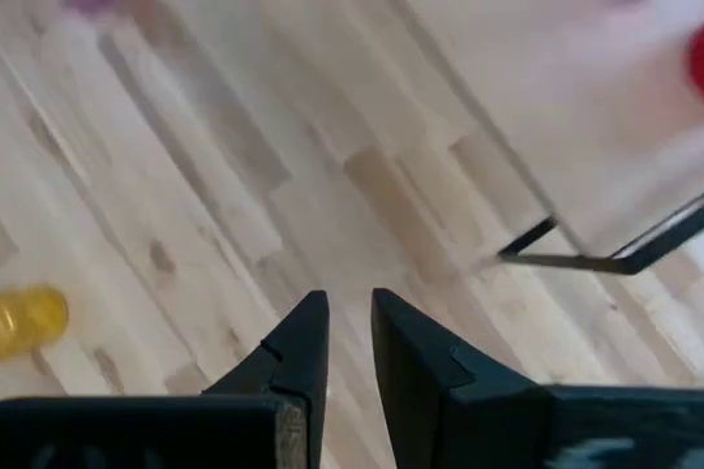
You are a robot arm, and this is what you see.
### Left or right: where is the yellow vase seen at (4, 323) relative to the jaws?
The answer is left.

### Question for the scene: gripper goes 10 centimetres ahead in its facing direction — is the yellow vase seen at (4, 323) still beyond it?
yes

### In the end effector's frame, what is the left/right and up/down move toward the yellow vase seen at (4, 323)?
It's 26.3 centimetres left and 13.4 centimetres down.

